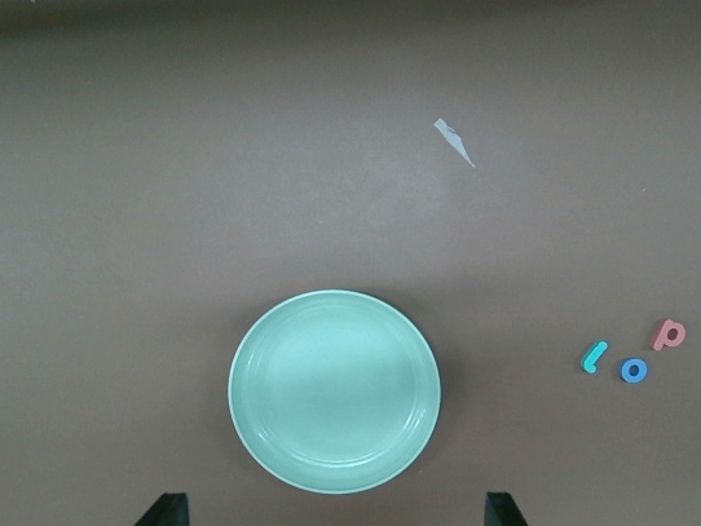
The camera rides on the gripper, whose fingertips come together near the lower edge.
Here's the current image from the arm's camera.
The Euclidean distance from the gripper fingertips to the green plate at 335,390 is 32.5 centimetres.
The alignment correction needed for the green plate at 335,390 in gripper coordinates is 2.4 centimetres to the left and 4.1 centimetres down.
